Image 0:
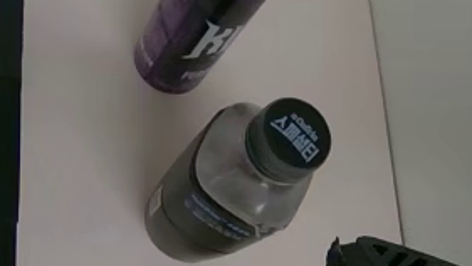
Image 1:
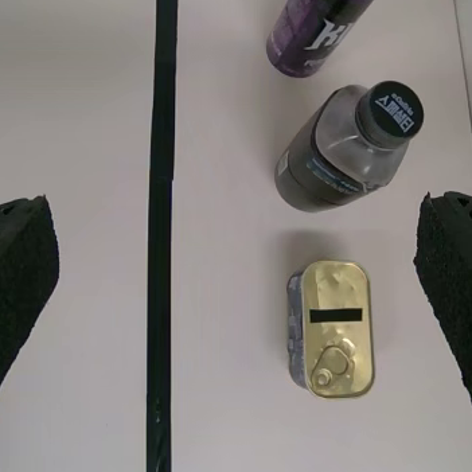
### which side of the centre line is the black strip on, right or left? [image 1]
left

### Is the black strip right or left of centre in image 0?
left

